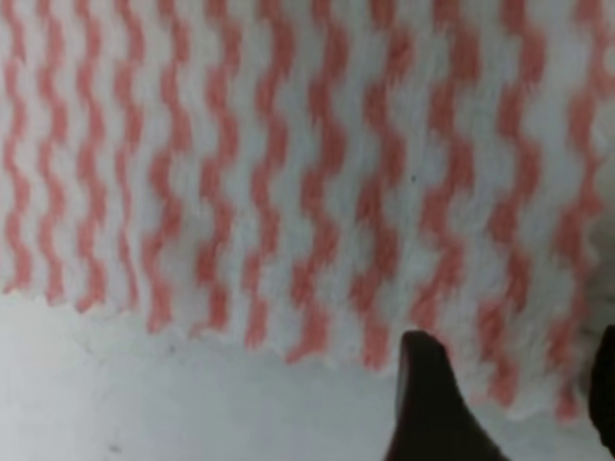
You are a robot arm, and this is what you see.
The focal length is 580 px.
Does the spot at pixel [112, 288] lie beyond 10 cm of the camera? Yes
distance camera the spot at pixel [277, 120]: Approximately 14.2 cm.
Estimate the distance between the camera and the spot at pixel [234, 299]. The depth is 15.6 cm.
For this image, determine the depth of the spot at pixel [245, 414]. It's 16.3 cm away.
